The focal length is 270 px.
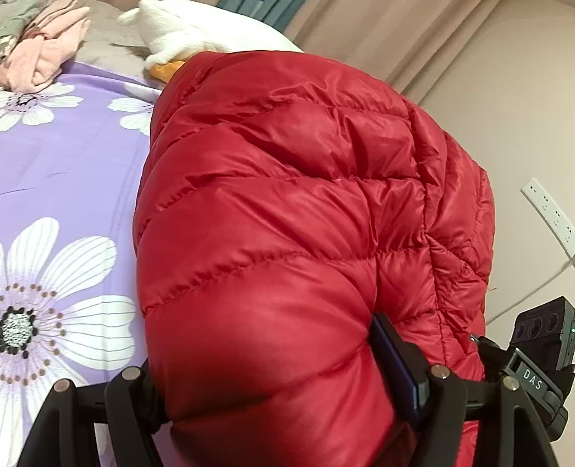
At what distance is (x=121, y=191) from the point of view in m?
0.26

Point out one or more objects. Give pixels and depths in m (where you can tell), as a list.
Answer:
- white fleece (200,31): 0.471 m
- bed (49,174)

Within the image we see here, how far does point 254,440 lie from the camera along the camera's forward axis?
0.06 meters

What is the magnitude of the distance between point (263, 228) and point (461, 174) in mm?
124

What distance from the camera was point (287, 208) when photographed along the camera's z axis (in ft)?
0.30

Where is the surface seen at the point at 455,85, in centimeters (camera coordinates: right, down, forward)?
(91.0, -83.6, 111.7)

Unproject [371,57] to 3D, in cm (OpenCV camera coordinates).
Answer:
(39.5, -85.5, 106.5)

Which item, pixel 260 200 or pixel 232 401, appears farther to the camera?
pixel 260 200

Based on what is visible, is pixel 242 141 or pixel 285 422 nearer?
pixel 285 422

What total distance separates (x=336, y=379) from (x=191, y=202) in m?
0.08

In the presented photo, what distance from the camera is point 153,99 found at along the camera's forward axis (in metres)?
0.40

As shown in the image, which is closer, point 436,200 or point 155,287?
point 155,287

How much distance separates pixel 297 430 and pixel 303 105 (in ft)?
0.38

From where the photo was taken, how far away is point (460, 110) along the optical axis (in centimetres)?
116.9

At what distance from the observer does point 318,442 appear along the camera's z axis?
60mm

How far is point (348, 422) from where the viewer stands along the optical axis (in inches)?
2.61

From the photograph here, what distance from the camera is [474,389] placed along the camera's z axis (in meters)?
0.07

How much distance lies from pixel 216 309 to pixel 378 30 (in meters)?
1.41
